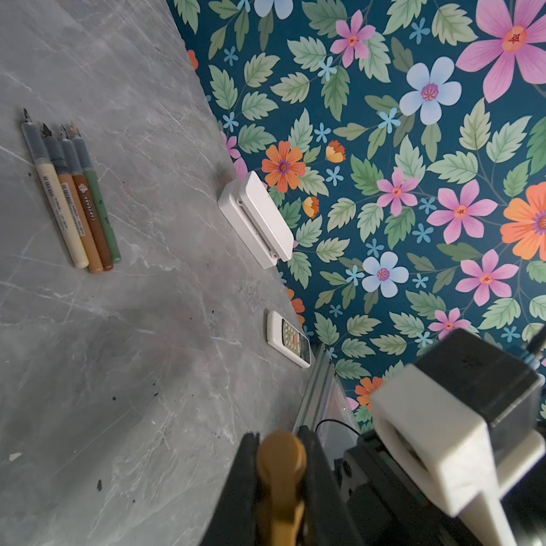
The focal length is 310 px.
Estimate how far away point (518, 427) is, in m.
0.093
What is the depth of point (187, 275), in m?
0.363
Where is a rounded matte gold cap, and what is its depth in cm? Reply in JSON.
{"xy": [280, 461], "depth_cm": 7.3}
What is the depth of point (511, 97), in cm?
45.6
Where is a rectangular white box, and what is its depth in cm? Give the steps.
Position in the image: (256, 219)
Edge pixels: (233, 181), (277, 259)
Apparent size = sqrt((277 - 233)^2 + (259 - 181)^2) = 90 px
True size ≈ 14.1 cm
Distance from the camera = focal length * true size / apparent size = 310 * 14.1 / 90 = 48.6 cm
